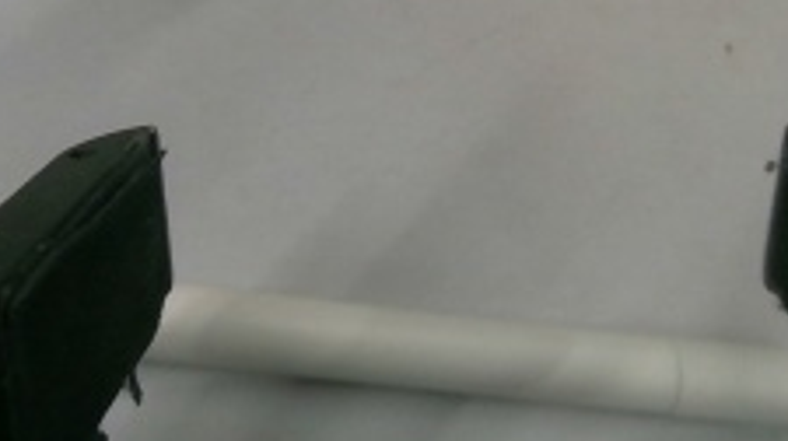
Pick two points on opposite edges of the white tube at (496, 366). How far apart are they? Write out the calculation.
Actual size ~ 1.2 cm
Edge pixels: (493, 397), (501, 324)
Size in the image = sqrt((501 - 493)**2 + (397 - 324)**2) = 73 px
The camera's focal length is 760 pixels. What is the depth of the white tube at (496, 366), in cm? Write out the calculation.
Distance from the camera = focal length * actual size / size in the image = 760 * 1.2 / 73 = 12.5 cm
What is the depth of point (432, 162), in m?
0.152
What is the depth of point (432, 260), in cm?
14.2
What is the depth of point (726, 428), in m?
0.130
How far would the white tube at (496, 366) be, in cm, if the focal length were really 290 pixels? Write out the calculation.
Distance from the camera = focal length * actual size / size in the image = 290 * 1.2 / 73 = 4.8 cm
